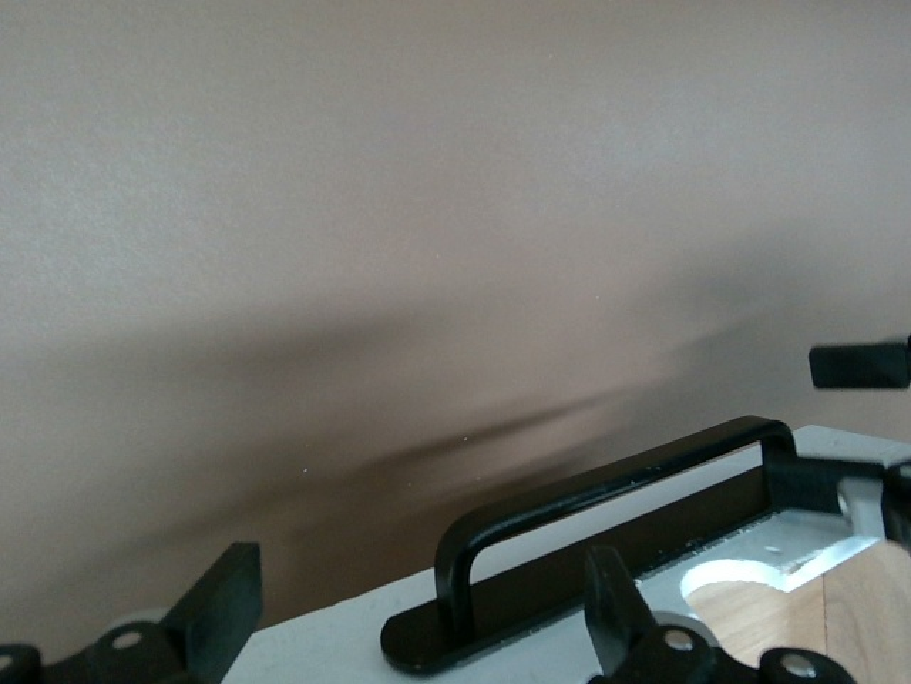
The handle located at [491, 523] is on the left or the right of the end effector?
Right
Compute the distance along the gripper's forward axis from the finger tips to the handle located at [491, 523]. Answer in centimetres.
2.7 centimetres
